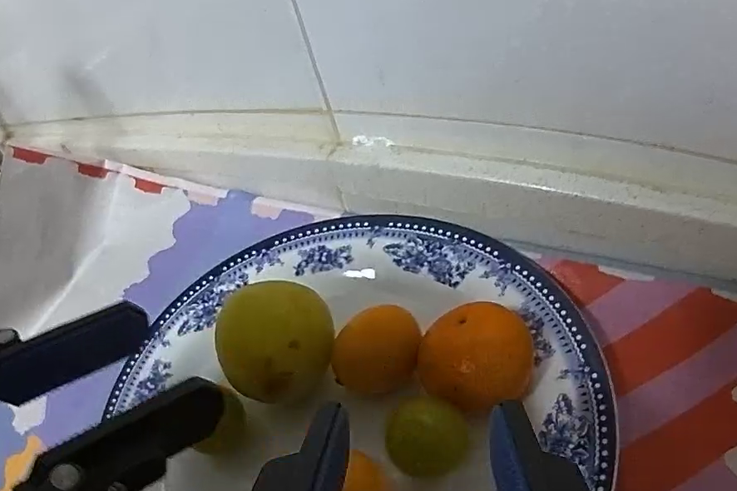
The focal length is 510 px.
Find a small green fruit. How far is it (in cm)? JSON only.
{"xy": [427, 437], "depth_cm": 16.1}
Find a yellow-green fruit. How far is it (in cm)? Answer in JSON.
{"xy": [275, 339], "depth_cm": 17.9}
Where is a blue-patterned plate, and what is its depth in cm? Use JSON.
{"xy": [577, 361], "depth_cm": 18.2}
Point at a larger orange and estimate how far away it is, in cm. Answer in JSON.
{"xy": [476, 354], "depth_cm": 17.0}
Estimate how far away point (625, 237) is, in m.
0.204
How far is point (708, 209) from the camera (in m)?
0.180
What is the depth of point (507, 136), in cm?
21.0
